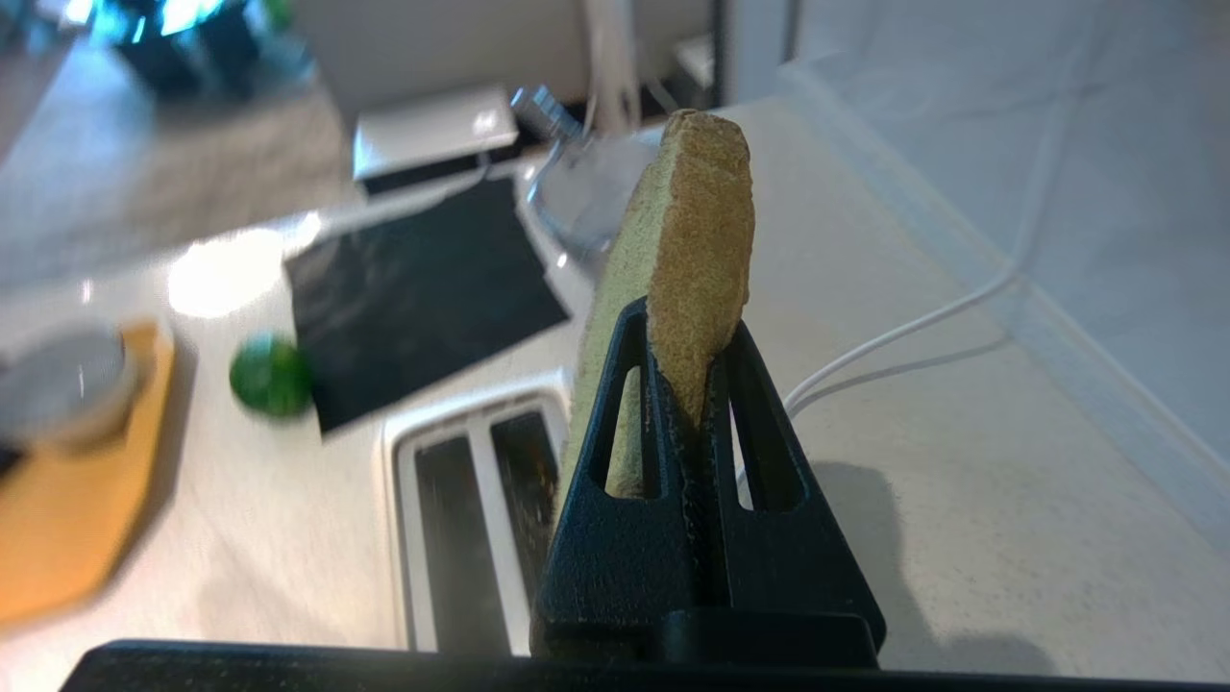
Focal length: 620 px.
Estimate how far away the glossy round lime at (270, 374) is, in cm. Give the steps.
Physical size ≈ 7.4 cm
Endpoints: (270, 334), (270, 415)
Apparent size = 415 - 334 = 81 px
Distance from the camera = focal length · physical size / apparent size = 620 · 7.4 / 81 = 56.6 cm
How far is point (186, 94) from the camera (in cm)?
306.6
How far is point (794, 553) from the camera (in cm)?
7.6
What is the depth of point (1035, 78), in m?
0.460
